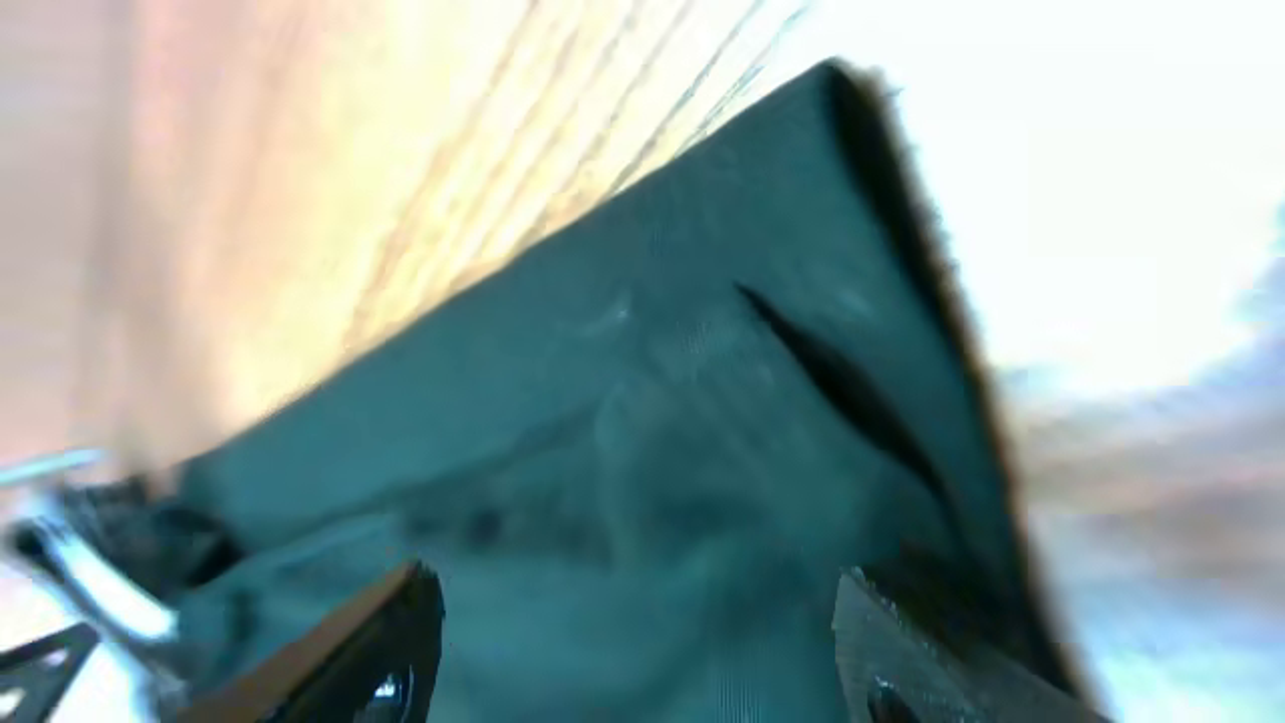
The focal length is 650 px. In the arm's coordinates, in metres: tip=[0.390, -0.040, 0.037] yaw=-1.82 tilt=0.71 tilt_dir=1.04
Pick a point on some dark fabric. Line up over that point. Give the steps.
Dark fabric: at (667, 430)
Going straight down, the gripper lands at: (774, 498)
Offset right in the image ≈ -0.026 m
Offset up in the image ≈ 0.008 m
Image right, in the arm's axes = (cos(yaw), sin(yaw)) = (cos(-1.82), sin(-1.82)) = (-0.247, -0.969)
Image up, in the arm's axes = (-sin(yaw), cos(yaw)) = (0.969, -0.247)
Move = offset right * image right + offset up * image up = -0.026 * (-0.247, -0.969) + 0.008 * (0.969, -0.247) = (0.014, 0.023) m
Goal = tip + move = (0.390, -0.040) + (0.014, 0.023) = (0.404, -0.017) m
Distance to move = sqrt(0.014^2 + 0.023^2) = 0.027 m
Lined up to begin with (within 0.02 m)? 0.027 >= 0.02, so no
